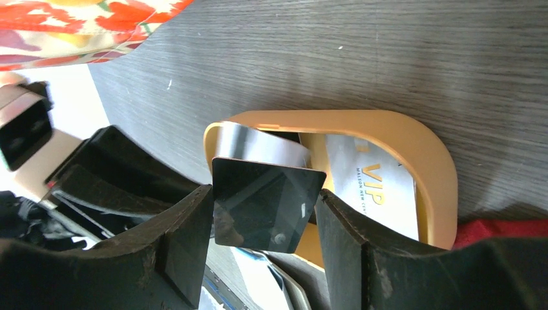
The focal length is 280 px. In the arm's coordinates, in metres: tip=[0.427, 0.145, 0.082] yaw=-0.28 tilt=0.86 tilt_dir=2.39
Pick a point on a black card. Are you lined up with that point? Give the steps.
Black card: pixel (265, 193)
Where the gripper would land if lowered vertically: (265, 192)
Offset right in the picture ≈ 0.005 m
Offset up in the picture ≈ 0.004 m
Picture right, in the arm's axes = (cos(yaw), sin(yaw)) = (cos(-0.28), sin(-0.28)) = (0.961, -0.276)
Picture up, in the arm's axes = (-sin(yaw), cos(yaw)) = (0.276, 0.961)
Move = offset right × picture right + offset up × picture up = 0.005 × (0.961, -0.276) + 0.004 × (0.276, 0.961) = (0.006, 0.002) m
Goal = tip + move = (0.427, 0.145) + (0.006, 0.002) = (0.433, 0.147) m
Length of the move = √(0.006² + 0.002²) = 0.006 m
Lined up (within 0.02 m)? 0.006 < 0.02, so yes
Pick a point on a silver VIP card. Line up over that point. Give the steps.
Silver VIP card: pixel (373, 182)
Where the gripper would land if lowered vertically: (265, 192)
Offset right in the picture ≈ 0.034 m
Offset up in the picture ≈ -0.005 m (measured parallel to the ground, though from here the point appears above the landing spot)
Picture right, in the arm's axes = (cos(yaw), sin(yaw)) = (cos(-0.28), sin(-0.28)) = (0.961, -0.276)
Picture up, in the arm's axes = (-sin(yaw), cos(yaw)) = (0.276, 0.961)
Move = offset right × picture right + offset up × picture up = 0.034 × (0.961, -0.276) + (-0.005) × (0.276, 0.961) = (0.031, -0.014) m
Goal = tip + move = (0.427, 0.145) + (0.031, -0.014) = (0.458, 0.131) m
Length of the move = √(0.031² + (-0.014)²) = 0.034 m
Lined up to begin with (within 0.02 m)? 0.034 ≥ 0.02, so no
